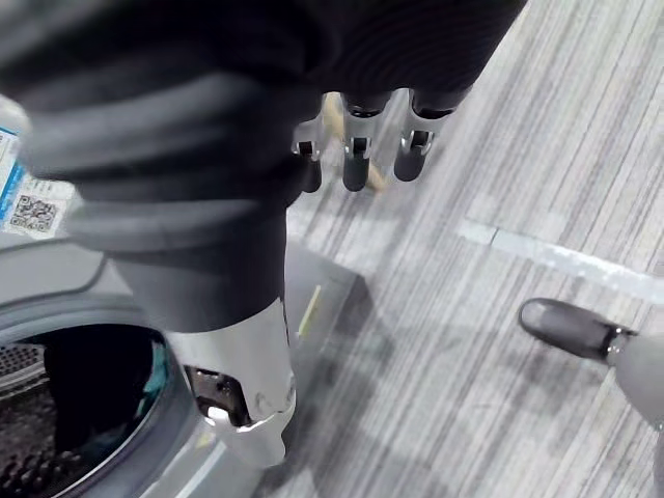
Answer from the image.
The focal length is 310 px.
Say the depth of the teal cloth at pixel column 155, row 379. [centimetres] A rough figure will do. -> Approximately 42 centimetres.
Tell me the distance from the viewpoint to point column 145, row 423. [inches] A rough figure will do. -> Approximately 17 inches.
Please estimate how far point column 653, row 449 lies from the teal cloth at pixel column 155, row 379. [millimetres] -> Approximately 677 millimetres.
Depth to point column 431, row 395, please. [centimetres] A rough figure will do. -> Approximately 55 centimetres.
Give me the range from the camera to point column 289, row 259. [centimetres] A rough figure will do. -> Approximately 45 centimetres.
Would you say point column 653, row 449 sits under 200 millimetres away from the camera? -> No.
